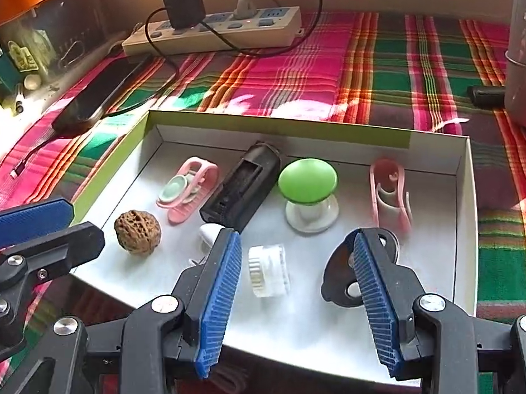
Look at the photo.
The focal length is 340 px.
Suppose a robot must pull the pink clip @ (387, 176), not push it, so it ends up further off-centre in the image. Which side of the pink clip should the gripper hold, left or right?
right

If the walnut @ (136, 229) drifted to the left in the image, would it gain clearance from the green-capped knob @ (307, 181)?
yes

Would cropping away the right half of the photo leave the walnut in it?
yes

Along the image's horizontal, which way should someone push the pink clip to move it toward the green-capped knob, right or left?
left

